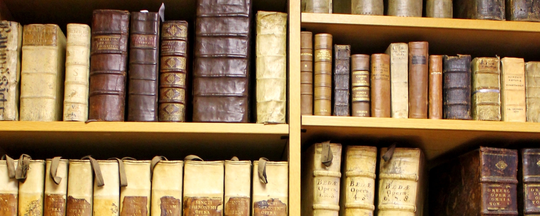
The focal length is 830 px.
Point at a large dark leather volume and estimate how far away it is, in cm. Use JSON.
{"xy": [108, 65], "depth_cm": 263.1}
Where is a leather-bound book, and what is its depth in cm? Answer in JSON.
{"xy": [271, 67], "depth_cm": 264.6}
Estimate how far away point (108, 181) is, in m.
2.57
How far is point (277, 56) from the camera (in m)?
2.65
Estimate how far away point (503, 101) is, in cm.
272.0
